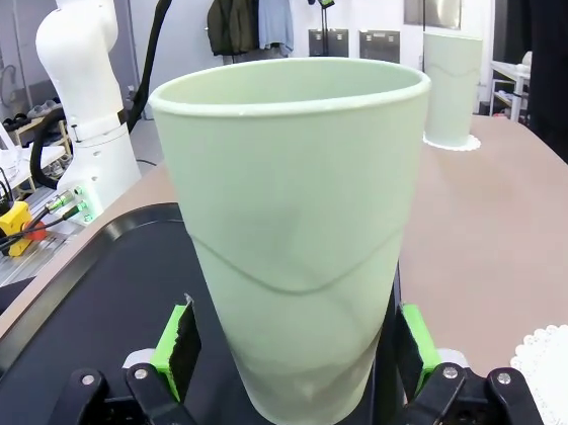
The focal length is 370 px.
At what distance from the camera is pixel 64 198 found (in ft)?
1.960

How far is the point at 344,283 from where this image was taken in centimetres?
9.2

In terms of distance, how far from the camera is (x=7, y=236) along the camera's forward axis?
1.753ft

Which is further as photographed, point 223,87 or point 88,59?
point 88,59

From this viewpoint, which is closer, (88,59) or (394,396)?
(394,396)

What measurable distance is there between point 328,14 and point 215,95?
12.668ft

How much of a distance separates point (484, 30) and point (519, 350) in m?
4.061

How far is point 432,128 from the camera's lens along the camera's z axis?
492mm

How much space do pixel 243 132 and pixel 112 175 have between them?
0.610m

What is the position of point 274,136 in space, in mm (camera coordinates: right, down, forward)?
(-2, -14, 66)

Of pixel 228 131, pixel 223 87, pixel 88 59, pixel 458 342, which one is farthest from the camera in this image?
pixel 88 59

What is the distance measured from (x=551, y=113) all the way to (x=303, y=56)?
2.732 m

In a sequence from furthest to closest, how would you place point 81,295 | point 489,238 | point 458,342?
point 489,238, point 81,295, point 458,342

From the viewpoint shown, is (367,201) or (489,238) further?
(489,238)

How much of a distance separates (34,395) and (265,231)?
0.672 ft

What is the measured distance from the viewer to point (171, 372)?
0.099m

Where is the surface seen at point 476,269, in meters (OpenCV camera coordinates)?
(0.151, 0.045, 0.260)

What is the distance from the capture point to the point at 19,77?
2.368 metres

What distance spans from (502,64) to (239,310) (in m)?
3.631

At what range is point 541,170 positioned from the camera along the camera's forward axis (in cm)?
40.9

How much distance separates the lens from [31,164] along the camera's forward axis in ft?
1.964

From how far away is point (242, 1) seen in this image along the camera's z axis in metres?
3.343

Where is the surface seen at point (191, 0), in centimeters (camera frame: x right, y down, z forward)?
(-101.2, -231.3, 347.2)
